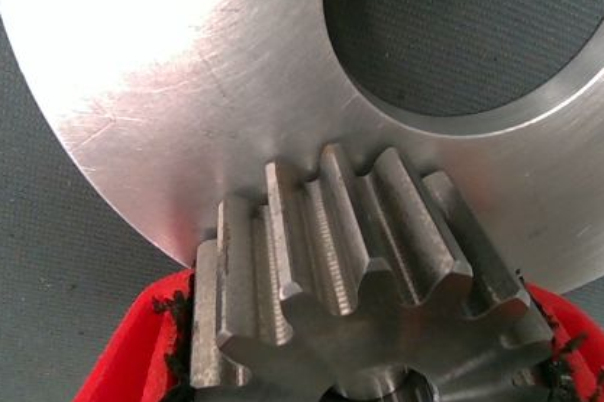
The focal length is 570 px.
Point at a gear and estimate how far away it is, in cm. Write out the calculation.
Location: (368, 349)
Endpoints: (194, 323), (545, 323)
Span in pixels = 545 − 194 = 351 px
Real span ≈ 4.7 cm
Depth = focal length × real span / span in pixels = 570 × 4.7 / 351 = 7.6 cm
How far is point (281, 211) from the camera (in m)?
0.080
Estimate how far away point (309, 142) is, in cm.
9.1
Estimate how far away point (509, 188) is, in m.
0.102
